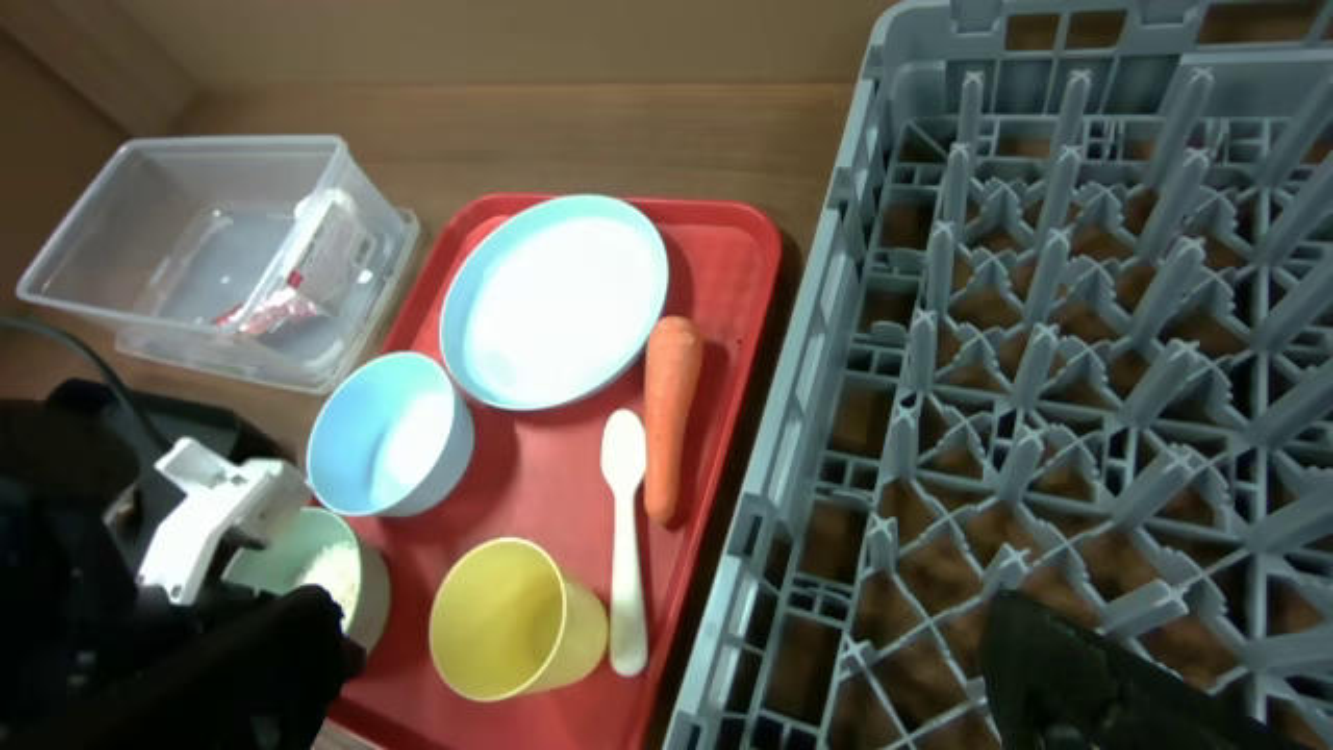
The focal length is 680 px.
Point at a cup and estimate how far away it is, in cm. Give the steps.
Location: (515, 615)
Edges: (448, 575), (568, 682)
Size in pixels = sqrt((568 - 448)^2 + (682 - 575)^2) = 161 px
Actual size ≈ 8.1 cm
Distance from the camera = focal length * actual size / size in pixels = 680 * 8.1 / 161 = 34.2 cm
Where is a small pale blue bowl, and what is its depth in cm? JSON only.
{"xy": [390, 436], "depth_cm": 50.9}
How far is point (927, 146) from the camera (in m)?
0.459
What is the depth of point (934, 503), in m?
0.361
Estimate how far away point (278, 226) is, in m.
0.681
